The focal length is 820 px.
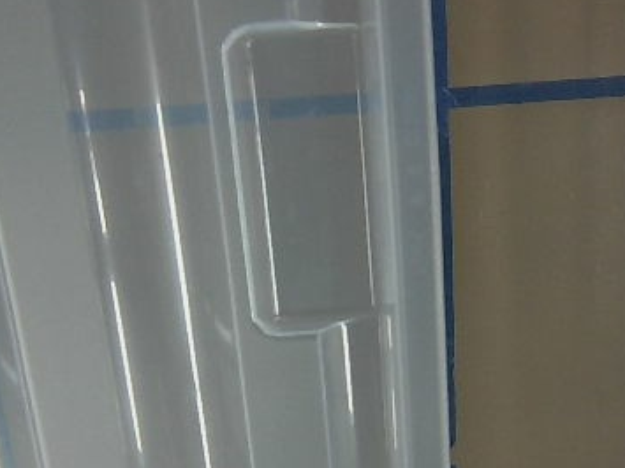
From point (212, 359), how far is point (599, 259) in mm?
214

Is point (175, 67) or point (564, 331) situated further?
point (564, 331)

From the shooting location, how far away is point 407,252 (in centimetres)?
42.7

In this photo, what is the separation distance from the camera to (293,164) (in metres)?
0.414

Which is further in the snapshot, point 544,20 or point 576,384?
point 576,384

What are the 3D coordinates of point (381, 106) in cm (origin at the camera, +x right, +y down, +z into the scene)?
(3.4, -6.3, 40.8)

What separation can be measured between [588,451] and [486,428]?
0.206ft

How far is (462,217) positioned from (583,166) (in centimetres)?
6.8

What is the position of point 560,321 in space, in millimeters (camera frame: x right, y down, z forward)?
(135, 47, 438)

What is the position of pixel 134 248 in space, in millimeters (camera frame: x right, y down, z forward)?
(-90, 8, 423)

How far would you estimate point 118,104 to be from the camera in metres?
0.405

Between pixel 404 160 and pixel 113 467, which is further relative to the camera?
pixel 113 467

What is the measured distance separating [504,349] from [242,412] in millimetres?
148

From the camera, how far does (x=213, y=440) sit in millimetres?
451

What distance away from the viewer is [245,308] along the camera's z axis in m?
0.432

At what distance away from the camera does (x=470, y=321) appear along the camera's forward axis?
0.437 m

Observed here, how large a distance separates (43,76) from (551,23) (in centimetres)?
24.6

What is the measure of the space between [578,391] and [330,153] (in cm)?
19.4

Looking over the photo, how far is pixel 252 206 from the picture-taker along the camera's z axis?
419 mm

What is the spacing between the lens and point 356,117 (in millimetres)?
409

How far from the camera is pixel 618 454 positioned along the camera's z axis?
1.508ft
